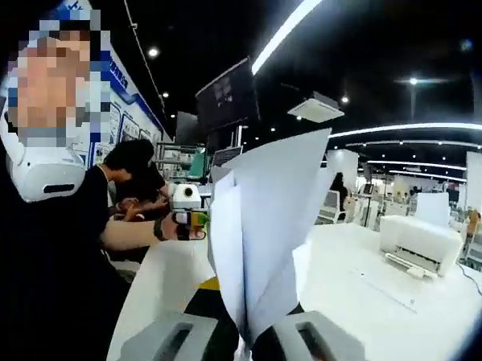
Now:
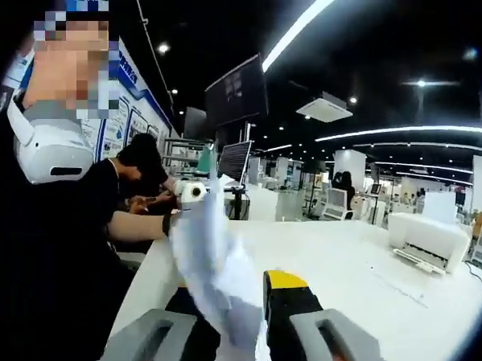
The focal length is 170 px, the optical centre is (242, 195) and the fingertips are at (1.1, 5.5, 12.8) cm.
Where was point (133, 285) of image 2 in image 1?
[130, 294]
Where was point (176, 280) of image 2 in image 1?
[173, 288]
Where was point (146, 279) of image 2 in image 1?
[143, 287]
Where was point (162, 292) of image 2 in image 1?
[159, 301]
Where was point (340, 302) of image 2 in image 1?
[329, 309]
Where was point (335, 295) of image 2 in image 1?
[324, 303]
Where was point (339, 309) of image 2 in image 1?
[322, 312]
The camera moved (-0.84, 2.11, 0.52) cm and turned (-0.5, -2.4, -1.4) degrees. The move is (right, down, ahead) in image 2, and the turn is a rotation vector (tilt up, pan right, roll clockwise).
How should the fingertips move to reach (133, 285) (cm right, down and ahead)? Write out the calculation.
Match in image 1: (130, 294)
Lens distortion: too large to triangulate
Depth: about 23.5 cm
Right of the camera: about -20.6 cm
Down from the camera: about 16.9 cm
Offset = (right, down, depth) - fingertips = (-20.6, 16.9, 23.5) - (1.1, 5.5, 12.8) = (-21.7, 11.4, 10.7) cm
Would closing now pinch that exact spot? no
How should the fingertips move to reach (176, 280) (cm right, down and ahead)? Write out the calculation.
Match in image 1: (173, 288)
Lens distortion: too large to triangulate
Depth: about 28.7 cm
Right of the camera: about -13.1 cm
Down from the camera: about 16.9 cm
Offset = (right, down, depth) - fingertips = (-13.1, 16.9, 28.7) - (1.1, 5.5, 12.8) = (-14.2, 11.4, 15.9) cm
Would closing now pinch that exact spot? no
